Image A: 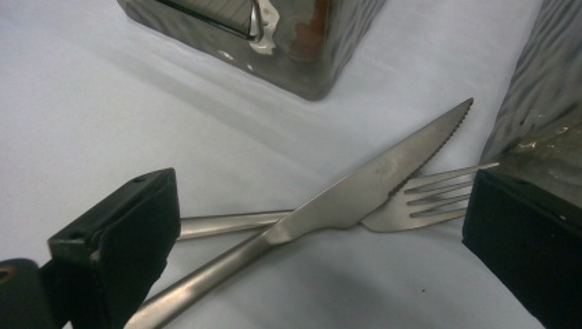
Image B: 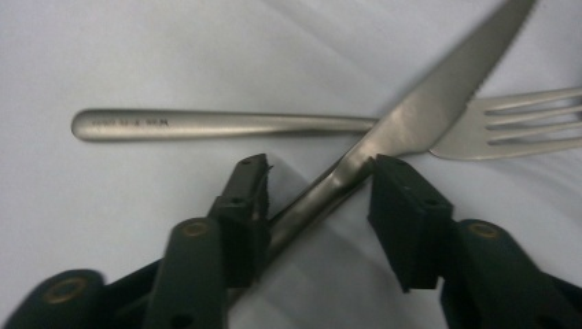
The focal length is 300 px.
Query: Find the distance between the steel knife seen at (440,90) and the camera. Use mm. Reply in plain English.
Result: The depth is 97 millimetres.
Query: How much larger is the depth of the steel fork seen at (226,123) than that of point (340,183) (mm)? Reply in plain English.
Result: Around 20 millimetres deeper.
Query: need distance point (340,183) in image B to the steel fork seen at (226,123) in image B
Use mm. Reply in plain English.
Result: 49 millimetres
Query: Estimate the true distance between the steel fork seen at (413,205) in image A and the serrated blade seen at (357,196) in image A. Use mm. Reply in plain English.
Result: I get 28 millimetres.
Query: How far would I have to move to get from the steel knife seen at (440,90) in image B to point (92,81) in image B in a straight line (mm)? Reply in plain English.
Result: ~131 millimetres
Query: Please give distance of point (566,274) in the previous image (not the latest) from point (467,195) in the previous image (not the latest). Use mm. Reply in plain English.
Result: About 88 millimetres.
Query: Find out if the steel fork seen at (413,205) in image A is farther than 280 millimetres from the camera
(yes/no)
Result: no
